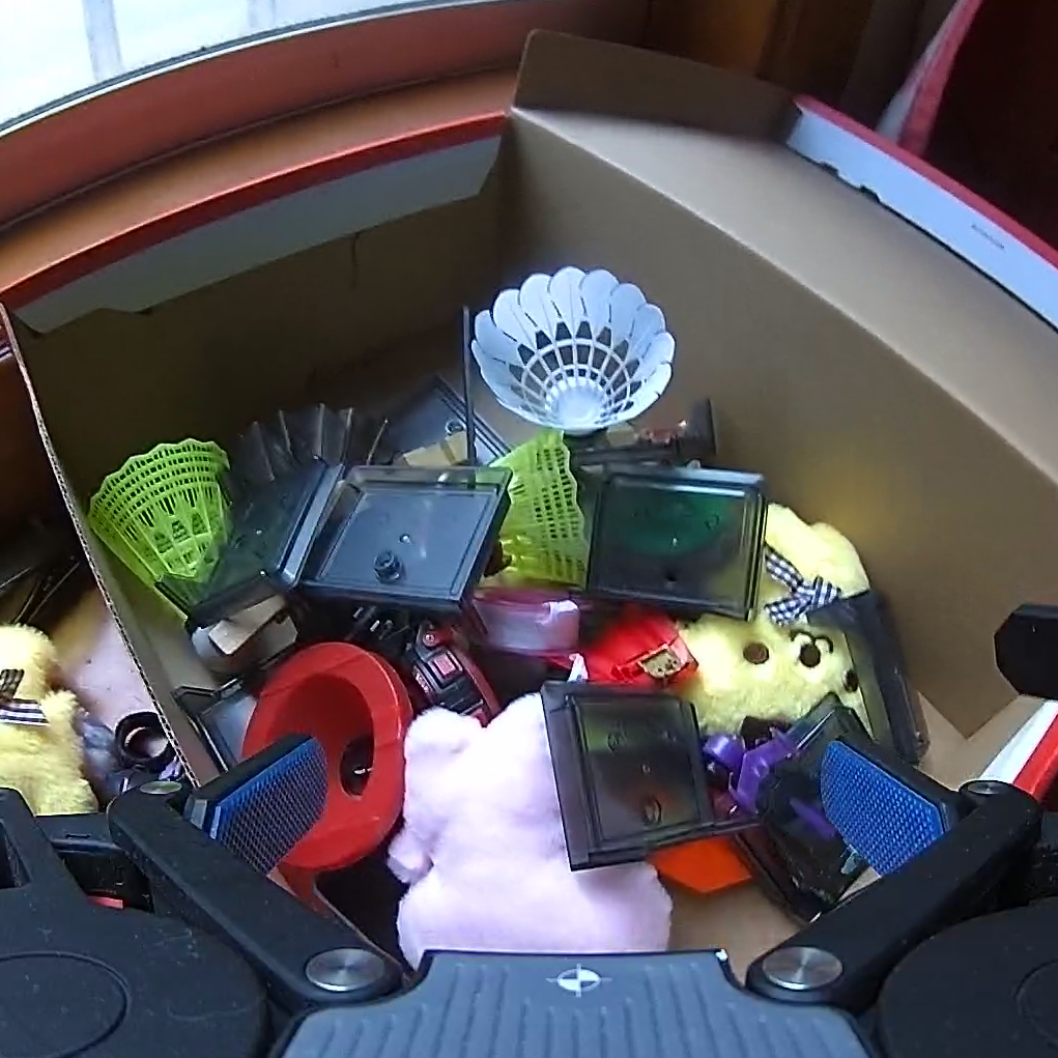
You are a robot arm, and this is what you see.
(1) Pushing the white shuttlecock in a straight line until it touches the yellow plush located at (768, 644): which way does the white shuttlecock travel in the camera's view, left or right?
Solution: right
(2) To put the yellow plush located at (768, 644) on the opposite side of the white shuttlecock in the camera's view, should it be moved right or left?
Solution: left
(3) With only the camera's flash as light, would the white shuttlecock receive more flash light than the pink plush located at (519, 840)?
Solution: no
(4) After spinning the image half a turn, is the cardboard box located at (923, 426) on the right-hand side?
Solution: no
(5) Suppose you list the objects from nearest to farthest relative to the camera. Is the white shuttlecock listed later than the pink plush located at (519, 840)?
Solution: yes
